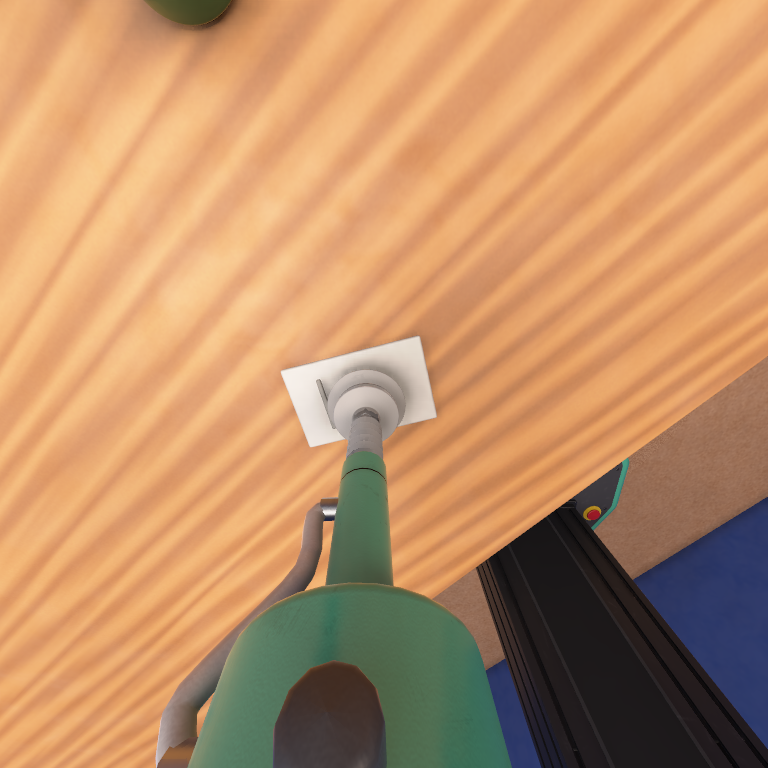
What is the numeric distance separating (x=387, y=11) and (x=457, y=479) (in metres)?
0.25

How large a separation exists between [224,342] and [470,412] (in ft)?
0.51

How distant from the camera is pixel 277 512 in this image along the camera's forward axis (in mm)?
236

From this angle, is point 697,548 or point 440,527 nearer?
point 440,527

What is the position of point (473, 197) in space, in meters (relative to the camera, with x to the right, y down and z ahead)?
(0.045, -0.094, 0.167)

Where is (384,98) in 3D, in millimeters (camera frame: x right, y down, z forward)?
(0, -131, 151)

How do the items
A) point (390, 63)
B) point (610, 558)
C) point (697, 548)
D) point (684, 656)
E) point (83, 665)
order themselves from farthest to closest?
point (697, 548)
point (610, 558)
point (684, 656)
point (83, 665)
point (390, 63)

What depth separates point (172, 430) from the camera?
0.21 m

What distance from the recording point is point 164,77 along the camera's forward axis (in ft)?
0.48

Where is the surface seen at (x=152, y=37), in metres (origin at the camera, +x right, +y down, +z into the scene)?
(-0.099, -0.148, 0.140)

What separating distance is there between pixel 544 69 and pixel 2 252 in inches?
10.97

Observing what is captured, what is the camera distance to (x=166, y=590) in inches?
10.24

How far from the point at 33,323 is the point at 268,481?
0.519 feet

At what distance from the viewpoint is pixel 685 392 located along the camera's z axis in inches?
8.32

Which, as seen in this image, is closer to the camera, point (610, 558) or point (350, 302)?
point (350, 302)

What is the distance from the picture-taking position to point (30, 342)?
0.19 m

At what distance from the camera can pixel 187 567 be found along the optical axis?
252 mm

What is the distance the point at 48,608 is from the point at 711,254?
519 mm

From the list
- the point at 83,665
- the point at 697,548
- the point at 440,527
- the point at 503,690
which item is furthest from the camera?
the point at 503,690

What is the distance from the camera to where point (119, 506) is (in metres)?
0.23

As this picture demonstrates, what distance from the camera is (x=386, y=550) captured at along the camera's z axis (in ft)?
0.30

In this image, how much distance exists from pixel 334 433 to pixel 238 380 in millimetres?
66

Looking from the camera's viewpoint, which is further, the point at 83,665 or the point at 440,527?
the point at 83,665
